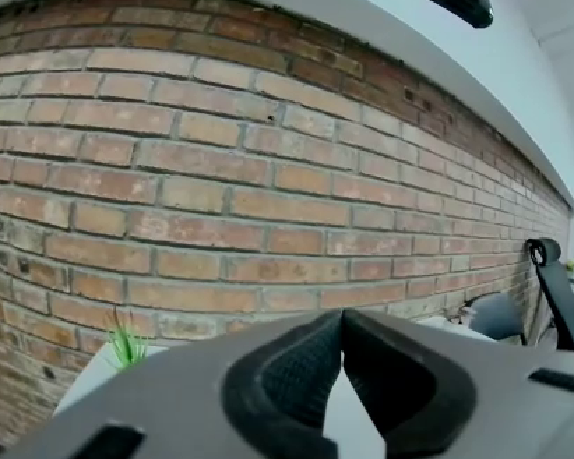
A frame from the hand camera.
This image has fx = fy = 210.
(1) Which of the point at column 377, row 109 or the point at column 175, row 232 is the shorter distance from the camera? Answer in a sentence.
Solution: Between the point at column 377, row 109 and the point at column 175, row 232, the one that comes first in depth is the point at column 175, row 232.
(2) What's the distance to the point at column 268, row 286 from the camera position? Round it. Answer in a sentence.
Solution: The camera sees the point at column 268, row 286 at a depth of 39 centimetres.
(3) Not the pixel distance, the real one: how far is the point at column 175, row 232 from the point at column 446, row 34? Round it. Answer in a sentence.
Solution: distance from the point at column 175, row 232 to the point at column 446, row 34 is roughly 72 centimetres
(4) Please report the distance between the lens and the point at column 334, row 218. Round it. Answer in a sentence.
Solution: Along the camera's viewing axis, the point at column 334, row 218 is 41 centimetres out.
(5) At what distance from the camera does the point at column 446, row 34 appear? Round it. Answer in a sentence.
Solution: The z-distance from the camera to the point at column 446, row 34 is 28 centimetres.
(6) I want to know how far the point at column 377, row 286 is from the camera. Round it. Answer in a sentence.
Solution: From where the picture was taken, the point at column 377, row 286 is about 44 centimetres away.
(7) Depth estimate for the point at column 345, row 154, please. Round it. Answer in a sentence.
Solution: The depth of the point at column 345, row 154 is 40 centimetres.
